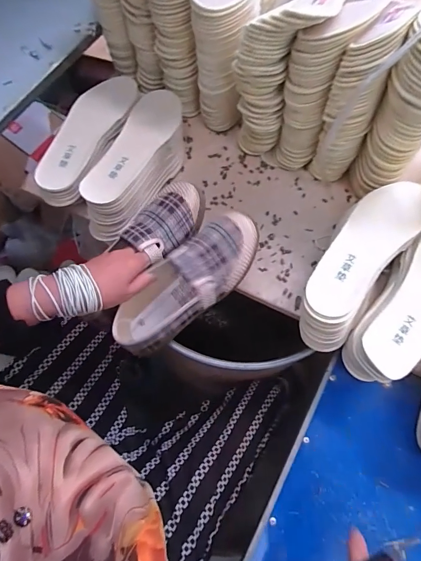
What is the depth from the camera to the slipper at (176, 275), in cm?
46.9
